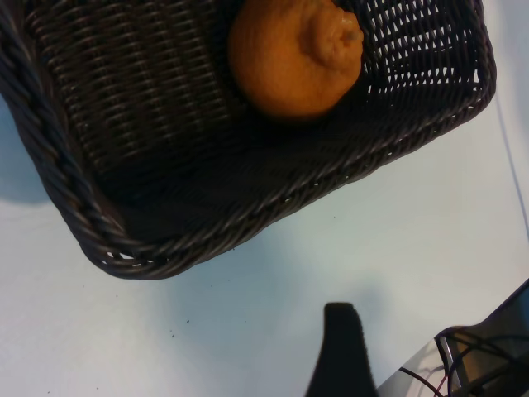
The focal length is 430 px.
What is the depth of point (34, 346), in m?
0.216
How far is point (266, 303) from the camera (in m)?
0.278
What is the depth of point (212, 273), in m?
0.258
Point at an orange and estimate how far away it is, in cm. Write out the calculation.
Location: (294, 50)
Endpoints: (229, 60), (360, 60)
Size in the image = 360 − 229 = 131 px
Real size ≈ 7.2 cm
Depth = focal length × real size / size in the image = 430 × 7.2 / 131 = 23.6 cm
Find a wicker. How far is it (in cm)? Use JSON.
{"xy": [164, 173], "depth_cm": 23.7}
